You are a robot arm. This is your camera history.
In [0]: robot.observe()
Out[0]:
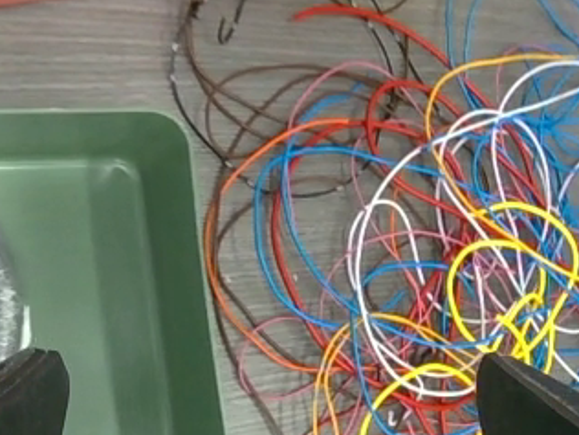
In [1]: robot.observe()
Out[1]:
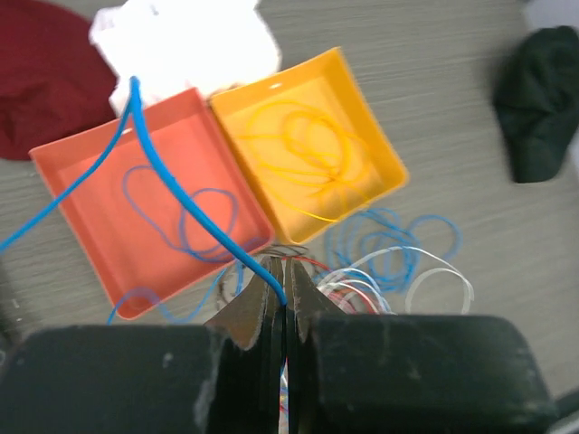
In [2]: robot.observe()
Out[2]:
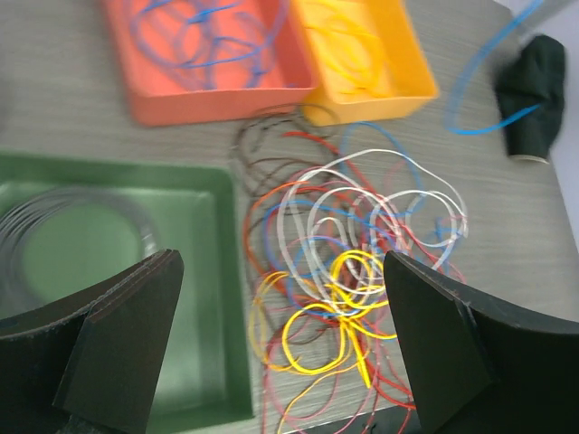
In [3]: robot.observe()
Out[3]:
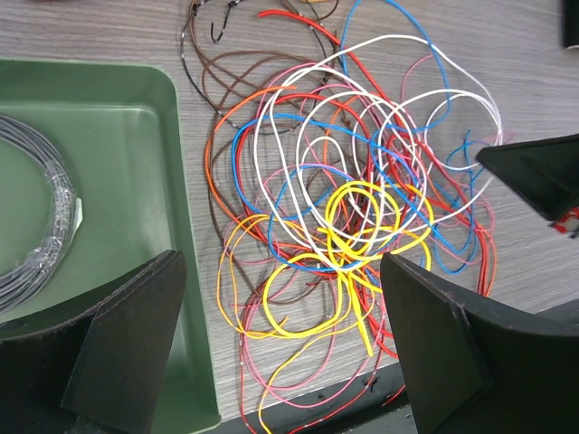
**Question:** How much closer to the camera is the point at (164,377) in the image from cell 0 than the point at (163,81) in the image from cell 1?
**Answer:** 11 cm

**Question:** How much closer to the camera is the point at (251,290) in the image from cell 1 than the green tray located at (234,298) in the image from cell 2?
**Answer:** 19 cm

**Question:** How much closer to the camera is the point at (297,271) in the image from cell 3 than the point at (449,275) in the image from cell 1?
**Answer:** 24 cm

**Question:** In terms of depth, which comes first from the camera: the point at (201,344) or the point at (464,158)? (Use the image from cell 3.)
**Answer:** the point at (201,344)

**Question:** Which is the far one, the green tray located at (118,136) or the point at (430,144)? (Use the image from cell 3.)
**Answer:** the point at (430,144)

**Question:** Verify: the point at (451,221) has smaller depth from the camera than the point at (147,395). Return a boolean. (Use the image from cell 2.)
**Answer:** false

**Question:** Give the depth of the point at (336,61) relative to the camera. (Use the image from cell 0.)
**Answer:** 37 cm

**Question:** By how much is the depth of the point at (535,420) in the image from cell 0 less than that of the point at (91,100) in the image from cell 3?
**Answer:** 10 cm

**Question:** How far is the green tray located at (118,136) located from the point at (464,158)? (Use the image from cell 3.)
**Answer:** 33 cm

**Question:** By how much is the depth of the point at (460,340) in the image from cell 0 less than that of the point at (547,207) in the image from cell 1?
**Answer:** 21 cm

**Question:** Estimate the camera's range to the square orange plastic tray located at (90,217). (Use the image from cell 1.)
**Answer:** 41 cm

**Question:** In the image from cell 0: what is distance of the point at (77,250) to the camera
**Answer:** 30 cm

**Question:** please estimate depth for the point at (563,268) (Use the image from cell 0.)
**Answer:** 41 cm

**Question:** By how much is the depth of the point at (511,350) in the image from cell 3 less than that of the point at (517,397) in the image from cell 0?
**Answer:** 6 cm

